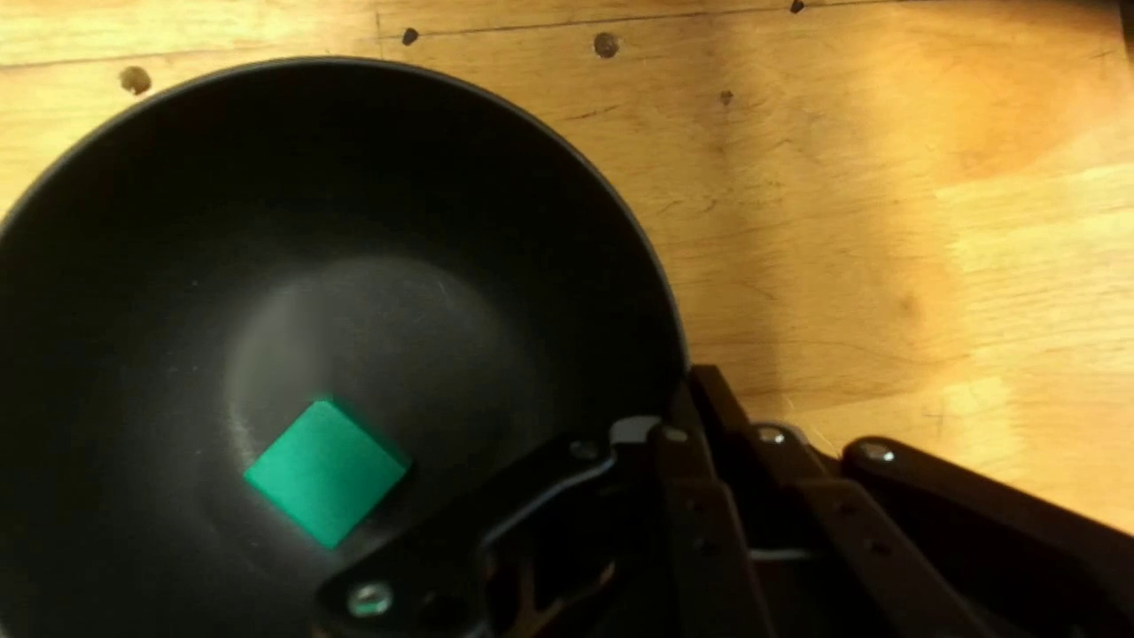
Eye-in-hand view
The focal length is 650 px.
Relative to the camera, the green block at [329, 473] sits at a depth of 202 millimeters.
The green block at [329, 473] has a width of 37 millimeters.
